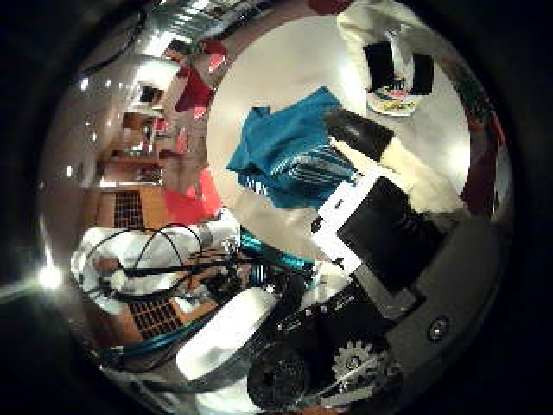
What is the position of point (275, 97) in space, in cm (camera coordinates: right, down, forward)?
(-0.3, -32.2, 32.6)

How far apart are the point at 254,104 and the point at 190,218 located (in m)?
1.096

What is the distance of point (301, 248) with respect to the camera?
31.8 centimetres

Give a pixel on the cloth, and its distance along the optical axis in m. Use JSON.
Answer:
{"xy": [289, 153], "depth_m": 0.224}

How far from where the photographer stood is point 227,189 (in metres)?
0.466

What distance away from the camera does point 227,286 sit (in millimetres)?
506

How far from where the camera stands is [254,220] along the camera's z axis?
1.307ft

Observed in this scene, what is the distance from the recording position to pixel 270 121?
0.928ft

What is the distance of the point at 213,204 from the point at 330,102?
1.188 meters

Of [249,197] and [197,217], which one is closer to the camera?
[249,197]

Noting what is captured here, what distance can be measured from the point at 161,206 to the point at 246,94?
4.216 metres

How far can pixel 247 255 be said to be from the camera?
1.817 feet

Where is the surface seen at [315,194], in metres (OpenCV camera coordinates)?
(0.078, -0.021, 0.257)

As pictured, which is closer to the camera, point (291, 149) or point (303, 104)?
point (291, 149)

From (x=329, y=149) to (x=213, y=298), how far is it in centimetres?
65.6

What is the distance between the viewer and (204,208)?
1252 millimetres

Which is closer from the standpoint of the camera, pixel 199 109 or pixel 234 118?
pixel 234 118

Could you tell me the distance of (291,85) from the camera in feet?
0.962
